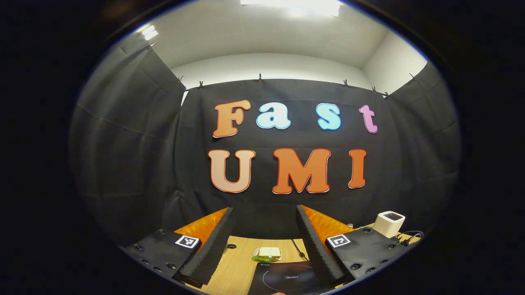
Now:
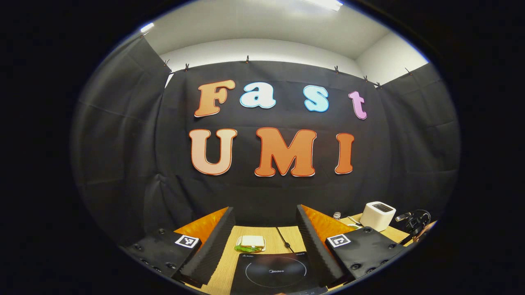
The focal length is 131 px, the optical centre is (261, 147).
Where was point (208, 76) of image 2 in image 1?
[224, 96]
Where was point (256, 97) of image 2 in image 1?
[271, 118]
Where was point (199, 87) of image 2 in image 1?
[215, 107]
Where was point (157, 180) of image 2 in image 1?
[176, 195]
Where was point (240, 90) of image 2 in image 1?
[255, 110]
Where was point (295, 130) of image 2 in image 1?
[310, 149]
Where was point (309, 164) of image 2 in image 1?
[323, 181]
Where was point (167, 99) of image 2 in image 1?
[184, 117]
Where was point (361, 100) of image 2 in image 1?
[372, 113]
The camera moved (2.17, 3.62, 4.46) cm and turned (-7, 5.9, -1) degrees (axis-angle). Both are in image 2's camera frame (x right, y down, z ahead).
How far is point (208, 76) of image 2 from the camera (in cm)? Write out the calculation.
In image 1: (224, 96)
Lens distortion: too large to triangulate
Depth: about 83.4 cm
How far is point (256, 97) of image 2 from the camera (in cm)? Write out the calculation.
In image 1: (271, 118)
Lens distortion: too large to triangulate
Depth: about 78.6 cm
